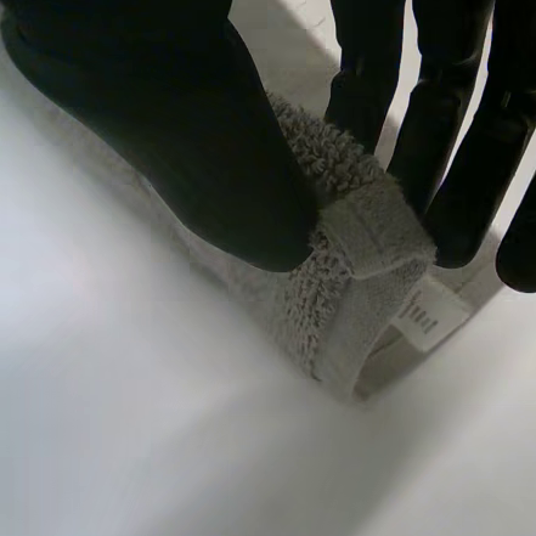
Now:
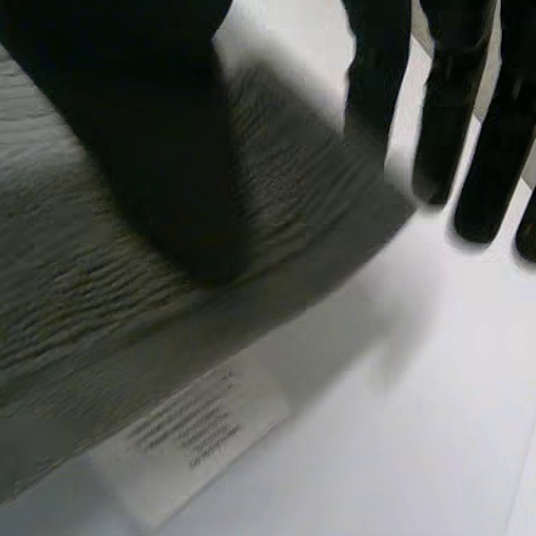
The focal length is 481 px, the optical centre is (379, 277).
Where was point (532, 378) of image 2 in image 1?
out of view
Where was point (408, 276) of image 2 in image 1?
out of view
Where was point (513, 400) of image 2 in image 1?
out of view
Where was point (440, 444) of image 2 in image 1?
out of view
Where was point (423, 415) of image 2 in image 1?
out of view
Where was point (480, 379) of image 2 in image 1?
out of view
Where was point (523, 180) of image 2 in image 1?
out of view
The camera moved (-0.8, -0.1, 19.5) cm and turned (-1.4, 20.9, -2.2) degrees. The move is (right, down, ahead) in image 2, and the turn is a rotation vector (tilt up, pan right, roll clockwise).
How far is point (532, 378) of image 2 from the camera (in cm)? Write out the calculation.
Match in image 1: out of view, so can't triangulate
Depth by eye ≈ 29.8 cm
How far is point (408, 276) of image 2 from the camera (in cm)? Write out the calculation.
Match in image 1: out of view, so can't triangulate
Depth by eye ≈ 25.2 cm
